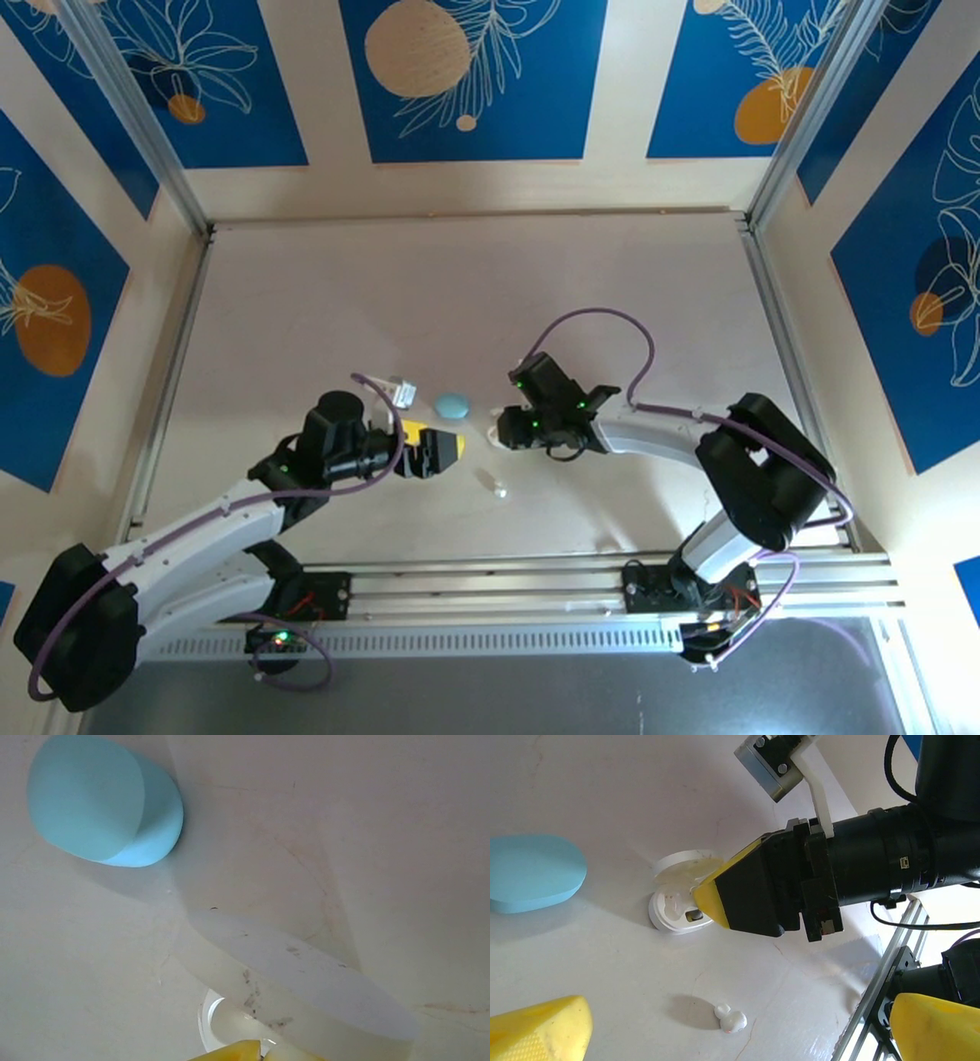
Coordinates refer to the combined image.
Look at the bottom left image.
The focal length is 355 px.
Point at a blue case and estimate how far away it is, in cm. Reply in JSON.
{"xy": [99, 801], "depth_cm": 11.5}
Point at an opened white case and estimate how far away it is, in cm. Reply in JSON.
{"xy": [306, 994], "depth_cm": 6.3}
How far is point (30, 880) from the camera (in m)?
0.170
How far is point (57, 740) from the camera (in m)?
0.122
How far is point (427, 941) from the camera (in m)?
0.102
